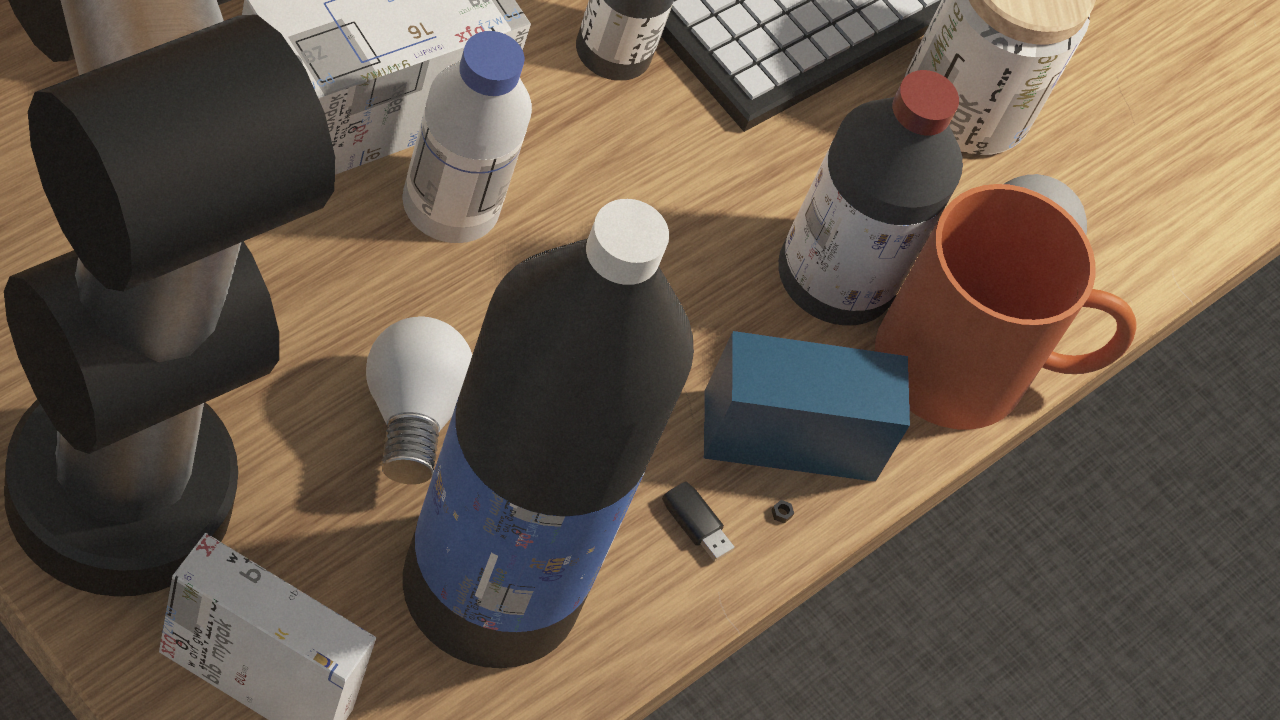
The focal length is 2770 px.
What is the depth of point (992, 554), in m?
2.53
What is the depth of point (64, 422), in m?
1.19
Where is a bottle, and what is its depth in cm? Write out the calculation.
Location: (874, 202)
Edges: (820, 167), (935, 224)
Span in the image = √((935 − 820)² + (224 − 167)²) = 128 px
True span ≈ 6.5 cm
Distance = focal length × true span ÷ span in the image = 2770 × 6.5 ÷ 128 = 140.7 cm
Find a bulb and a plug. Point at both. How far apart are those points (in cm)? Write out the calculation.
Bulb: at (416, 391), depth ≈ 133.7 cm
Plug: at (697, 520), depth ≈ 137.5 cm
Offset across the image ≈ 15.1 cm
Depth offset = 137.5 − 133.7 = 3.8 cm
Total distance = √(offset across the image² + depth offset²) = √(15.1² + 3.8²) = 15.6 cm
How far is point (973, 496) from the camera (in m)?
2.56
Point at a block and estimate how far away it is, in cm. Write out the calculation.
Location: (806, 406)
Edges: (705, 393), (909, 420)
Span in the image = √((909 − 705)² + (420 − 393)²) = 206 px
True span ≈ 10.6 cm
Distance = focal length × true span ÷ span in the image = 2770 × 10.6 ÷ 206 = 142.5 cm
